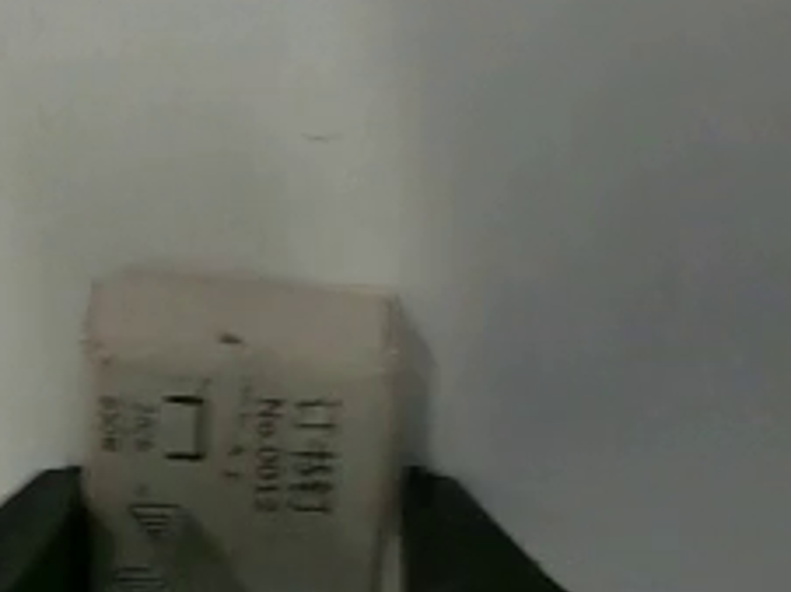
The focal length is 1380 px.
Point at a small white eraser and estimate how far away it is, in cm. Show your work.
Position in the image: (243, 446)
Opposite edges: (94, 523), (388, 530)
Apparent size = √((388 - 94)² + (530 - 523)²) = 294 px
Real size ≈ 2.9 cm
Distance = focal length × real size / apparent size = 1380 × 2.9 / 294 = 13.6 cm
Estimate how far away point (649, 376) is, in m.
0.141
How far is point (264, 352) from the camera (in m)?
0.129
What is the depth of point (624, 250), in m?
0.135
